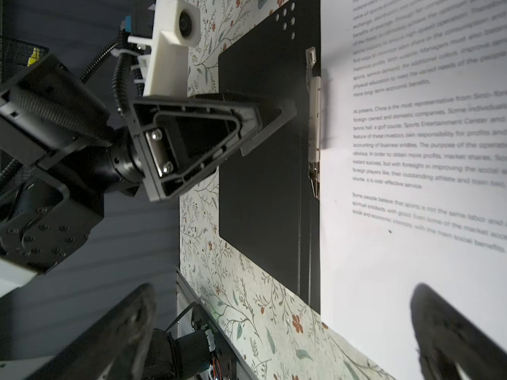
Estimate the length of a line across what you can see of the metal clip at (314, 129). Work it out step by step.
True size ≈ 14.0 cm
Edges: (313, 47), (316, 197)
Size in the image = √((316 − 313)² + (197 − 47)²) = 150 px
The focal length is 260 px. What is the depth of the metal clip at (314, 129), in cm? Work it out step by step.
Distance from the camera = focal length × true size ÷ size in the image = 260 × 14.0 ÷ 150 = 24.3 cm
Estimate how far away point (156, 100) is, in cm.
15.8
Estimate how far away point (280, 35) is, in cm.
30.2
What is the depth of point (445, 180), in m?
0.159
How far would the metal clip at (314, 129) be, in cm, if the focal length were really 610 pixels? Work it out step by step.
Distance from the camera = focal length × true size ÷ size in the image = 610 × 14.0 ÷ 150 = 56.9 cm
